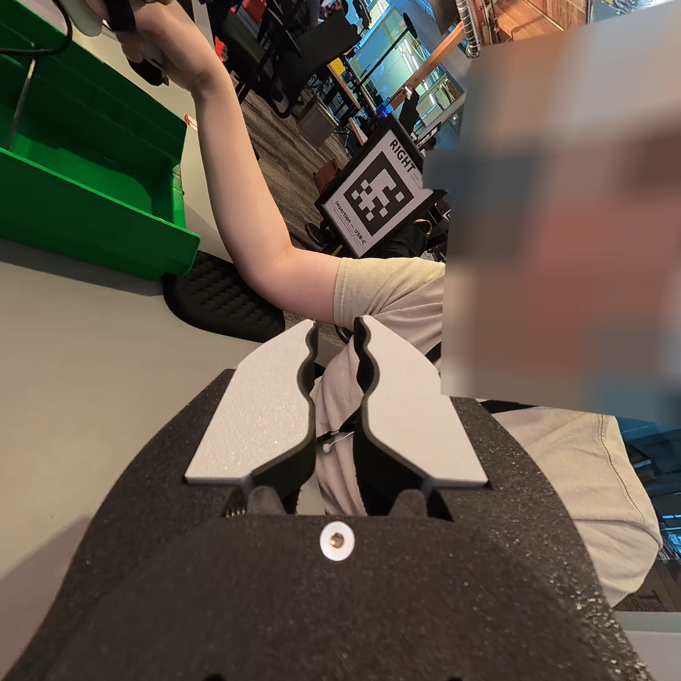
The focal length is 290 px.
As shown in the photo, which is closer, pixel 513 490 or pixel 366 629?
pixel 366 629

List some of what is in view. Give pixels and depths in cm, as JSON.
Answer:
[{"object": "green bin", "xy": [92, 221], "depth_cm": 25.5}, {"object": "marker sign", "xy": [379, 195], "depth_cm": 78.6}, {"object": "black foam mat", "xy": [221, 302], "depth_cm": 39.0}, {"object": "grey table", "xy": [92, 387], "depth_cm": 25.4}]

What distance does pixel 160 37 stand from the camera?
293 mm

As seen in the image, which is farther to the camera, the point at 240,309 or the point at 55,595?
the point at 240,309

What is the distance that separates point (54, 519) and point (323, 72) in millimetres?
5675

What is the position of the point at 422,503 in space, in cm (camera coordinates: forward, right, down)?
(5.8, 1.7, 3.3)

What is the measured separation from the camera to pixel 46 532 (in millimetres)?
196

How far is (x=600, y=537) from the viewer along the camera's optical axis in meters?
0.273

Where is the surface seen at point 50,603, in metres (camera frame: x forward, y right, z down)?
(0.184, -0.187, 0.169)

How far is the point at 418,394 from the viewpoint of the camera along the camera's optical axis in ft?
0.280

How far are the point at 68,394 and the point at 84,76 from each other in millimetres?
348

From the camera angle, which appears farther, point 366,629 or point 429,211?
point 429,211

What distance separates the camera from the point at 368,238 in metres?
0.838

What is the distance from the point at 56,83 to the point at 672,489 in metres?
6.305

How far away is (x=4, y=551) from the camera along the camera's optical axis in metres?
0.180

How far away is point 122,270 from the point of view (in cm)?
32.1

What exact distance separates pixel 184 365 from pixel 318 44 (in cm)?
238.4

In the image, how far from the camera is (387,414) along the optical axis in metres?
0.078
